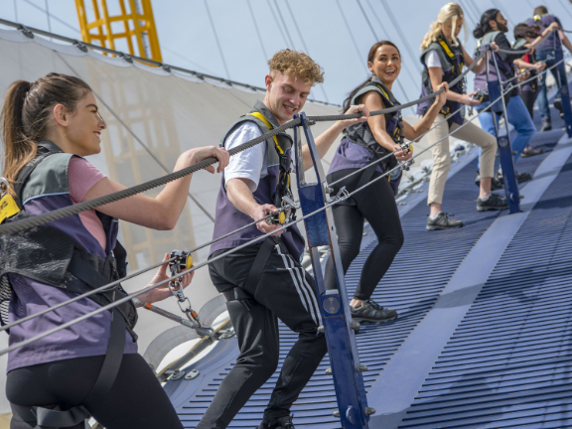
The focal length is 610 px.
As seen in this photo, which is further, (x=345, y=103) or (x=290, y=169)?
(x=345, y=103)

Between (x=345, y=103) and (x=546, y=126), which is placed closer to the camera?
(x=345, y=103)

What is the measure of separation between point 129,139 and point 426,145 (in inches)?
276

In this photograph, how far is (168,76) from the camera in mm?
6119

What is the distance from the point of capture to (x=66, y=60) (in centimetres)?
514

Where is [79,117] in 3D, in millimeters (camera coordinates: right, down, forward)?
(-485, -228, 1440)

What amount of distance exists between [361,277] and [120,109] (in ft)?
10.1

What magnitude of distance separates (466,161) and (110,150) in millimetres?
4471

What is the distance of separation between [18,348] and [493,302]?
2.62m

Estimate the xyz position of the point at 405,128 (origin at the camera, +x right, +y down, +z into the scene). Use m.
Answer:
(0.70, -0.50, 3.56)

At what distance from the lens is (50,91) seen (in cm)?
140

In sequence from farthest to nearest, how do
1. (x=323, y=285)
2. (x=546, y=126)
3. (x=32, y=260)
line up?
1. (x=546, y=126)
2. (x=323, y=285)
3. (x=32, y=260)

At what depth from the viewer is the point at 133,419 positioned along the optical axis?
53.6 inches

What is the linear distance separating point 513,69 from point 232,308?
4.52m

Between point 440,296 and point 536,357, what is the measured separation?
1029 mm

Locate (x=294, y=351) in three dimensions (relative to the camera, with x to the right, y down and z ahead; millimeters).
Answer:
(29, 464, 2070)

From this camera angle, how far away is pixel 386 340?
10.2ft

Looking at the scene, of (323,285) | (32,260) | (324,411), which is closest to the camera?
(32,260)

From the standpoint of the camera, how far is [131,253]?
14.5 ft

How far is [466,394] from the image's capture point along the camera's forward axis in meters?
2.39

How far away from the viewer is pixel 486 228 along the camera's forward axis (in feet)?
15.1

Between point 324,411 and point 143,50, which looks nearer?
point 324,411

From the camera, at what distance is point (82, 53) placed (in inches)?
211
